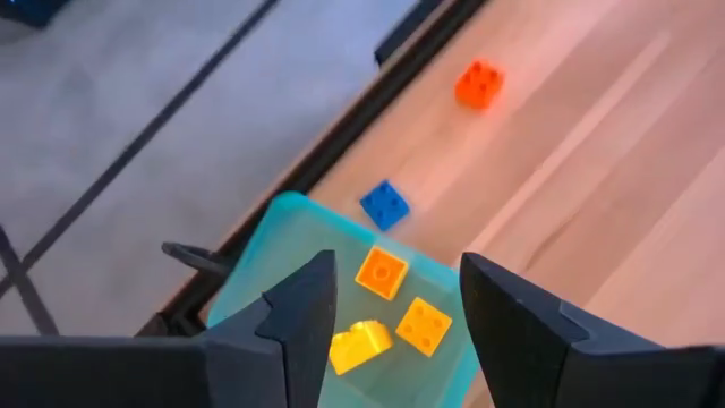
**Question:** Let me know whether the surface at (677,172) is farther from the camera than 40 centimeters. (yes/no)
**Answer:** No

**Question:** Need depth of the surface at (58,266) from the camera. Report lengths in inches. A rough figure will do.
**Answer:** Depth: 54 inches.

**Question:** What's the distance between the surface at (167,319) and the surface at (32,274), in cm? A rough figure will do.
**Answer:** Roughly 155 centimeters.

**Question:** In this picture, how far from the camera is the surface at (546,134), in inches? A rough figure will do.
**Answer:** Approximately 13 inches.

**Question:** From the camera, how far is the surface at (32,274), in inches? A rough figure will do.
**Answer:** Roughly 55 inches.

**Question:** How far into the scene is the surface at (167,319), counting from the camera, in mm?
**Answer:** It's about 327 millimeters away.

